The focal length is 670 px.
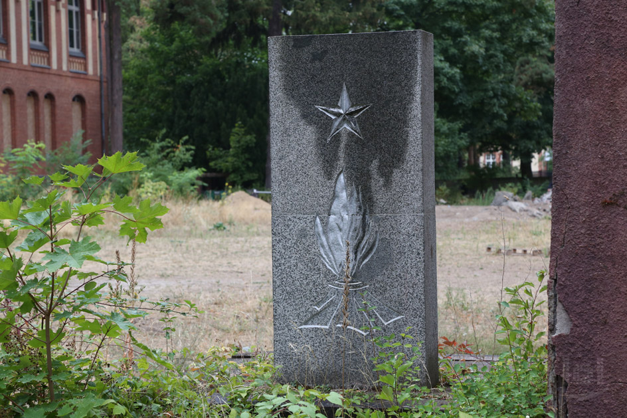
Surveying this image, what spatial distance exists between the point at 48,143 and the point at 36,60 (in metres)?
3.23

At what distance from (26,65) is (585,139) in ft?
82.7

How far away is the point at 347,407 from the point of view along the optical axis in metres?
3.12

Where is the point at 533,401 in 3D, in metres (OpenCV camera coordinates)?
(1.03, 0.91, 3.14)

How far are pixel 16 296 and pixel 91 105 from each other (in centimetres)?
2622

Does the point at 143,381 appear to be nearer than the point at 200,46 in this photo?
Yes

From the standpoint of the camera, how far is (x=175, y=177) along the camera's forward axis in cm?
2144

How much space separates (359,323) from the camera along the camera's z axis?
154 inches

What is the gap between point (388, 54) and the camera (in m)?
3.80

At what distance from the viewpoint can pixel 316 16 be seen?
2394 cm

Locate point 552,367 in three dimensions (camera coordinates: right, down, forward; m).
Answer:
(1.04, 0.68, 2.89)

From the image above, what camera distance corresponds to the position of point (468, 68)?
97.4ft

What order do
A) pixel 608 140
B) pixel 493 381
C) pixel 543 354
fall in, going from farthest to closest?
1. pixel 543 354
2. pixel 493 381
3. pixel 608 140

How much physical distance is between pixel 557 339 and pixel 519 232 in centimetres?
1175

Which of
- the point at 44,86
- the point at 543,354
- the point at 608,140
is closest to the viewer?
the point at 608,140

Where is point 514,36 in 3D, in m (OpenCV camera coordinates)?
(8.88, -7.64, 29.56)

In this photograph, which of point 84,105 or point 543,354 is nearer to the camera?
point 543,354

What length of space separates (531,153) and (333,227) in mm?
30018

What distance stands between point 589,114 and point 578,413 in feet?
4.08

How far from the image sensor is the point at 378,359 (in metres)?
3.78

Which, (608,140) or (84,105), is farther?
(84,105)

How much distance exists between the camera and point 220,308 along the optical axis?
7223 mm

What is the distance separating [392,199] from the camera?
12.6 feet
